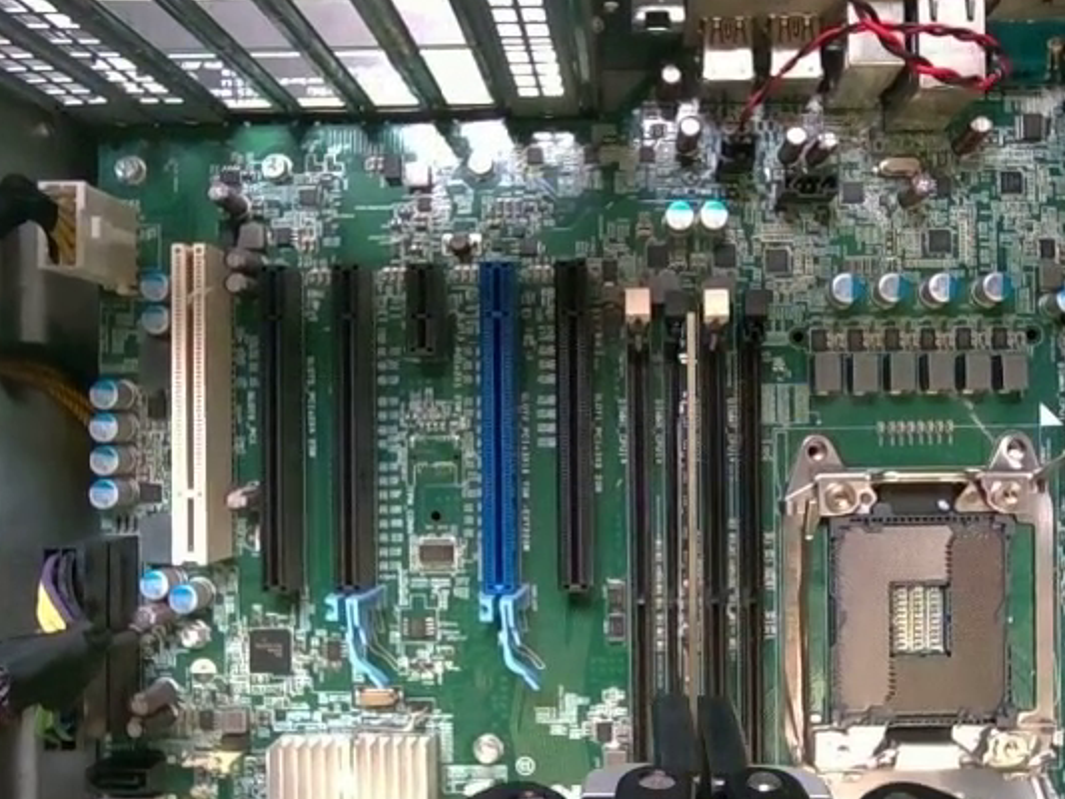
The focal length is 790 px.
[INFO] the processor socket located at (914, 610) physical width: 4.8cm
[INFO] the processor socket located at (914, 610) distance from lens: 22.0cm
